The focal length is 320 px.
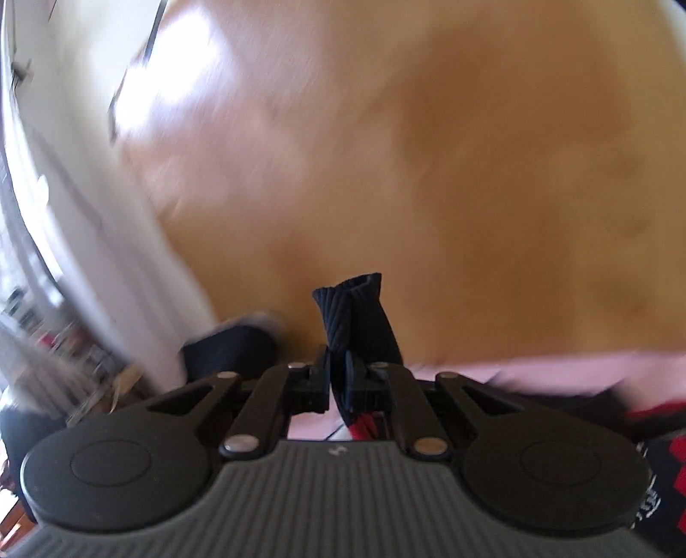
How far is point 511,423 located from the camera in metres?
0.061

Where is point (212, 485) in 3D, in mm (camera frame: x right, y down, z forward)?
(-22, 36, 46)

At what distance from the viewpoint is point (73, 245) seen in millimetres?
607

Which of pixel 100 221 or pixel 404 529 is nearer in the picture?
pixel 404 529

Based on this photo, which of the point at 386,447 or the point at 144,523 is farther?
the point at 386,447

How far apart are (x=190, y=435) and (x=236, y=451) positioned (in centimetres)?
1.1

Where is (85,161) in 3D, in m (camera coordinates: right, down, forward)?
(-0.655, -0.316, 0.596)

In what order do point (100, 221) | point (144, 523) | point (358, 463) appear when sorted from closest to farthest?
point (144, 523) → point (358, 463) → point (100, 221)

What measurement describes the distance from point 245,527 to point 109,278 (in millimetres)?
850

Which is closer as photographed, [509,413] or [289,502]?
[289,502]

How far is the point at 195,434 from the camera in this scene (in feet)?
0.194

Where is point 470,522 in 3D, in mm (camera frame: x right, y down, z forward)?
(21, 38, 37)

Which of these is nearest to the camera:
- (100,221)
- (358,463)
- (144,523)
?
(144,523)

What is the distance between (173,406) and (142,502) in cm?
3.4

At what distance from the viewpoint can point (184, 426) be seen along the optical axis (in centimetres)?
6.0

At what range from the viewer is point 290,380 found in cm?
9.0

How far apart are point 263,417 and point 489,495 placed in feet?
0.164

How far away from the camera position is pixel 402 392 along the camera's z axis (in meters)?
0.080

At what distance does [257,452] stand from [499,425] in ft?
0.171

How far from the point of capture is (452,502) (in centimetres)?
4.2

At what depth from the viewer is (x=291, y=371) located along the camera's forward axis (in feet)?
0.313

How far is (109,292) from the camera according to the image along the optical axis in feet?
2.195

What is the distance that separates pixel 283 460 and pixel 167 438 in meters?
0.025
